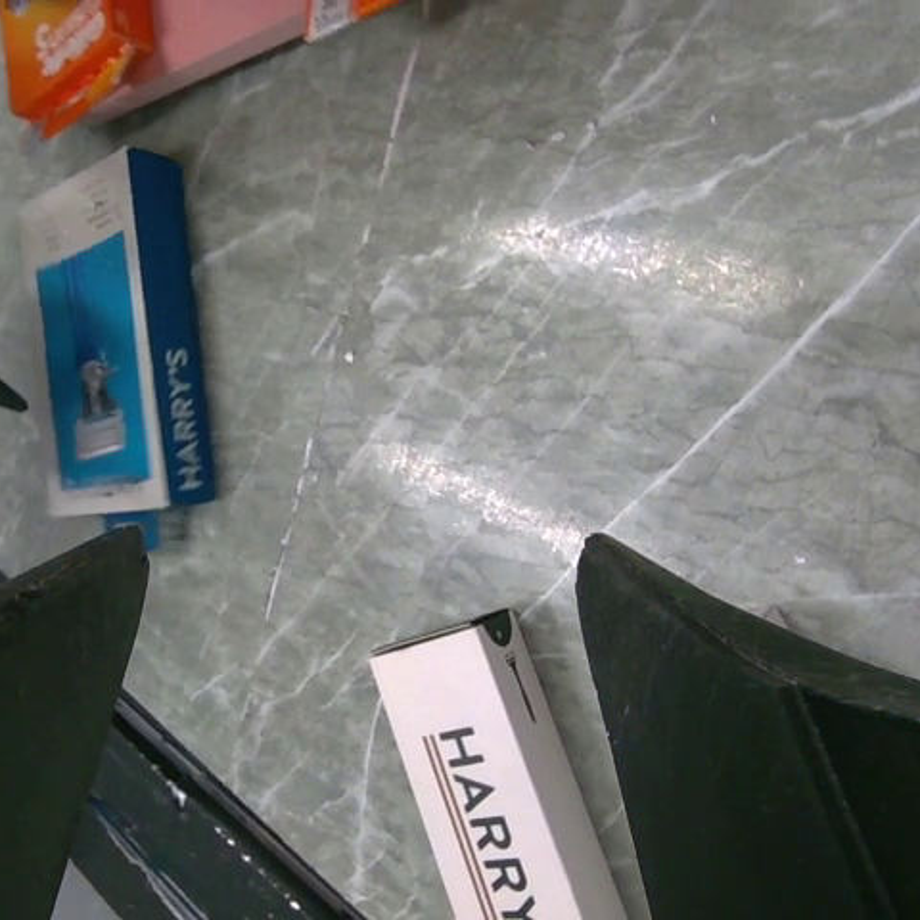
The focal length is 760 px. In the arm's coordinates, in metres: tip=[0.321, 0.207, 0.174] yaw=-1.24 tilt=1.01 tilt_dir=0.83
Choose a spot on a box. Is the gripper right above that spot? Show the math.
Box: at (506, 819)
Spot straight below the gripper: (639, 494)
Error right in the picture ≈ -0.035 m
Error up in the picture ≈ -0.120 m
Picture right, in the arm's axes = (cos(yaw), sin(yaw)) = (cos(-1.24), sin(-1.24)) = (0.325, -0.946)
Picture up, in the arm's axes = (-sin(yaw), cos(yaw)) = (0.946, 0.325)
Move = error right × picture right + error up × picture up = -0.035 × (0.325, -0.946) + (-0.120) × (0.946, 0.325) = (-0.125, -0.006) m
New position = tip + move = (0.321, 0.207) + (-0.125, -0.006) = (0.196, 0.201) m
Distance to move = √((-0.125)² + (-0.006)²) = 0.125 m
Lined up (within 0.02 m)? 0.125 ≥ 0.02, so no
